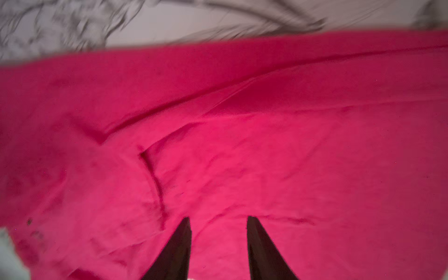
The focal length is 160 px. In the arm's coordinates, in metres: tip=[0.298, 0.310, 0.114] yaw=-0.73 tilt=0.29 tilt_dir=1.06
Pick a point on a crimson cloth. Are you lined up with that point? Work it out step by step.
Crimson cloth: at (296, 131)
Going straight down, the gripper lands at: (226, 165)
Gap right in the image: about 0.080 m
Gap up in the image: about 0.041 m
Image right, in the arm's axes = (cos(yaw), sin(yaw)) = (cos(-0.73), sin(-0.73)) = (0.745, -0.667)
Image up, in the arm's axes = (-sin(yaw), cos(yaw)) = (0.667, 0.745)
Move = gap right * image right + gap up * image up = 0.080 * (0.745, -0.667) + 0.041 * (0.667, 0.745) = (0.087, -0.023) m
New position = tip + move = (0.298, 0.310) + (0.087, -0.023) = (0.385, 0.287) m
Length of the move = sqrt(0.087^2 + (-0.023)^2) = 0.090 m
Lined up (within 0.02 m)? 0.090 >= 0.02, so no
